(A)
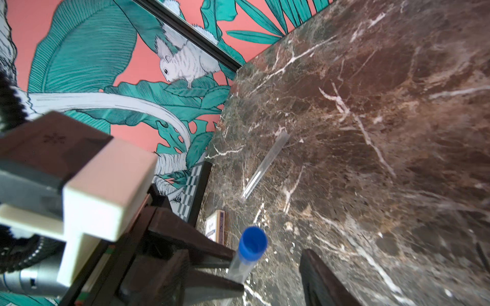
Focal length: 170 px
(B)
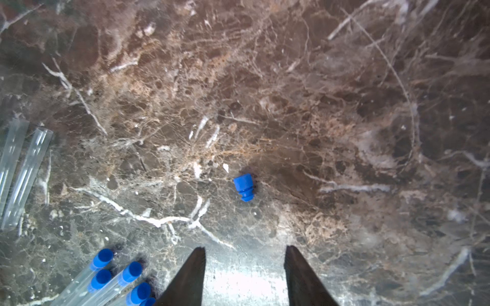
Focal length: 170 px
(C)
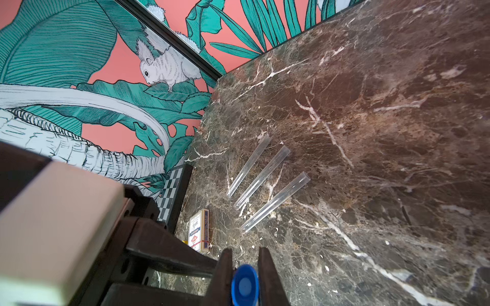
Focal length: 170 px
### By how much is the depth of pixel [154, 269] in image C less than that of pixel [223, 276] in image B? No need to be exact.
4 centimetres.

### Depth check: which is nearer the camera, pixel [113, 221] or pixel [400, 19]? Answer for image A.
Pixel [113, 221].

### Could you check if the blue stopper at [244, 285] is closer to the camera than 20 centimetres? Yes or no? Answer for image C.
Yes.

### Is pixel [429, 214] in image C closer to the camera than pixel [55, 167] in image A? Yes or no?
No.

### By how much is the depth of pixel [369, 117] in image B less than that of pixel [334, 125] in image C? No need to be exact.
12 centimetres.

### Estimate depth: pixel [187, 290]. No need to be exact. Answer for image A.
11 centimetres.

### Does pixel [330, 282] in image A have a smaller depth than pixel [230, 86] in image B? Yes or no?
Yes.

